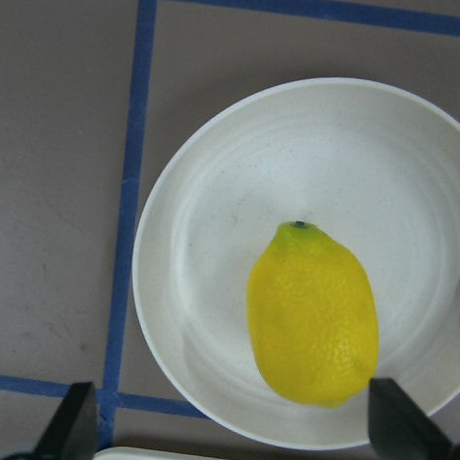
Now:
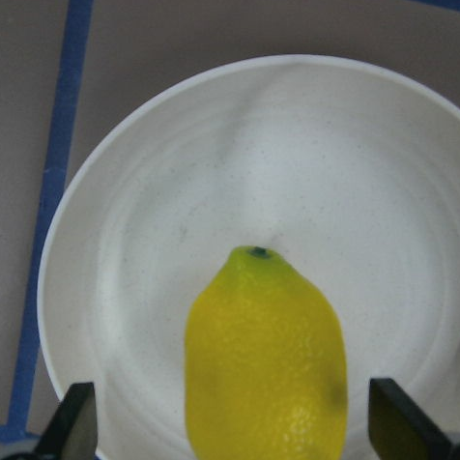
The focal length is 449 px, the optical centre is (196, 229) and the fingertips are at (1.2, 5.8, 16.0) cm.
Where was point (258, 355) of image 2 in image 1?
[310, 295]
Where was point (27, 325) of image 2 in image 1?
[115, 304]
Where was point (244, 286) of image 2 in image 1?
[293, 248]
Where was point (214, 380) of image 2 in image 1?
[280, 316]
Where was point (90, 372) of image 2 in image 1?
[171, 335]
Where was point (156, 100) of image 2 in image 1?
[212, 122]
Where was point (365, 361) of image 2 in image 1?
[386, 307]
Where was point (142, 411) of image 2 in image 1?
[213, 363]
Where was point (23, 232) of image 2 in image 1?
[108, 231]
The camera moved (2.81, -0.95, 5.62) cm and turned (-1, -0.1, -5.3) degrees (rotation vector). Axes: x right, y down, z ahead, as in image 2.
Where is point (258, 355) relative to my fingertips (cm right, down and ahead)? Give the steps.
Same point in image 1: (310, 295)
Lens distortion: small
Without the rotation = (310, 295) rotated by (1, 0.1, 5.3) degrees = (304, 297)
Disparity in y = 297 - 355 = -58 px
Pixels from centre = 297 - 229 = 68 px
Depth = (focal length · move down - pixels from centre · move ahead) / disparity = (449 · (-0.95) - 68 · 5.62) / (-58) = (-426.55 - 382.16) / (-58) = -808.71 / (-58) = 13.9 cm
Right of the camera = (x - centre x) · depth / focal length = (258 - 196) · 13.9 / 449 = 1.9 cm
Down from the camera = (y - centre y) · depth / focal length = (355 - 229) · 13.9 / 449 = 3.9 cm
Offset = (right, down, depth) - fingertips = (1.9, 3.9, 13.9) - (1.2, 5.8, 16.0) = (0.7, -1.9, -2.1) cm
Would the fingertips close on that exact spot? no
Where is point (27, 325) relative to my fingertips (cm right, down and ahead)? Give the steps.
Same point in image 1: (115, 304)
Lens distortion: small
Without the rotation = (115, 304) rotated by (1, 0.1, 5.3) degrees = (110, 288)
Disparity in x = 110 - 27 = 83 px
Pixels from centre = 110 - 196 = -86 px
Depth = (focal length · move right - pixels from centre · move ahead) / disparity = (449 · 2.81 - (-86) · 5.62) / 83 = (1261.69 - (-483.32)) / 83 = 1745.01 / 83 = 21.0 cm
Right of the camera = (x - centre x) · depth / focal length = (27 - 196) · 21.0 / 449 = -7.9 cm
Down from the camera = (y - centre y) · depth / focal length = (325 - 229) · 21.0 / 449 = 4.5 cm
Offset = (right, down, depth) - fingertips = (-7.9, 4.5, 21.0) - (1.2, 5.8, 16.0) = (-9.1, -1.3, 5.0) cm
Would the fingertips close on that exact spot? no
